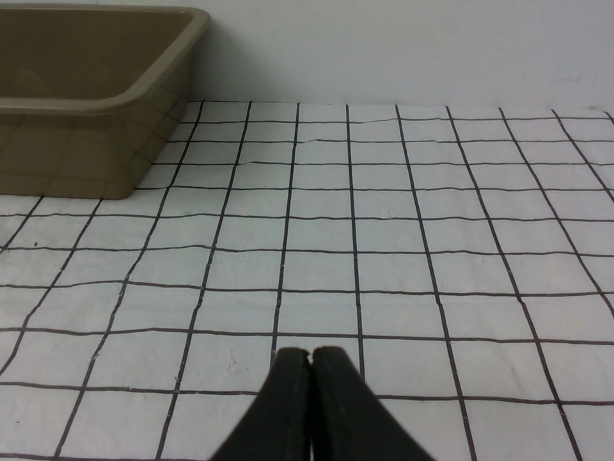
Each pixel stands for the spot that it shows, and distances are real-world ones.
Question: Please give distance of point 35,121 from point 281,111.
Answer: 24.5 centimetres

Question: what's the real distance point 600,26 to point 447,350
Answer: 35.5 centimetres

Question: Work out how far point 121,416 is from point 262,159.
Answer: 26.5 centimetres

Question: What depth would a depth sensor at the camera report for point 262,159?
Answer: 49.7 centimetres

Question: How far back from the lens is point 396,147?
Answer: 51.1 centimetres

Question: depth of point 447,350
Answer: 32.3 centimetres

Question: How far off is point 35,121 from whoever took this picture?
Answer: 39.0 centimetres

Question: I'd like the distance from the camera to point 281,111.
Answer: 57.3 centimetres

